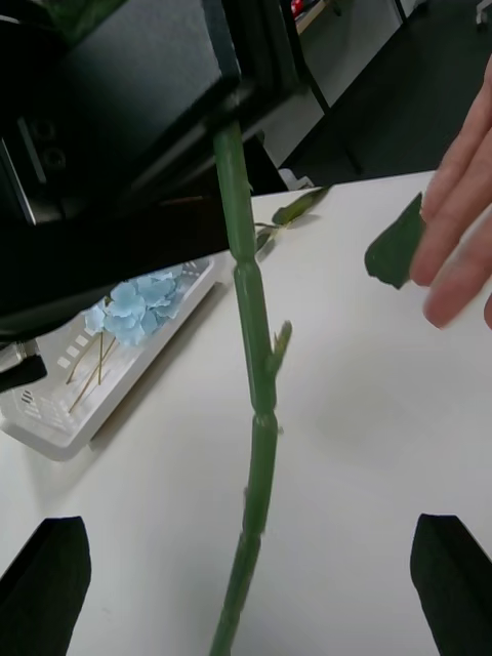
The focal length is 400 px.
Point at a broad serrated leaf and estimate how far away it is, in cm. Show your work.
Location: (304, 203)
Edge pixels: (272, 222), (327, 191)
Apparent size = sqrt((327 - 272)^2 + (222 - 191)^2) = 63 px
Physical size: about 9.1 cm
Distance = focal length * physical size / apparent size = 400 * 9.1 / 63 = 57.8 cm
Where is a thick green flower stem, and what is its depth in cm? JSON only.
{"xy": [263, 365], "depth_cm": 8.5}
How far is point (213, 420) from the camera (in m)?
0.432
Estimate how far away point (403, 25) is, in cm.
291.6
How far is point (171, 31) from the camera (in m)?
0.062
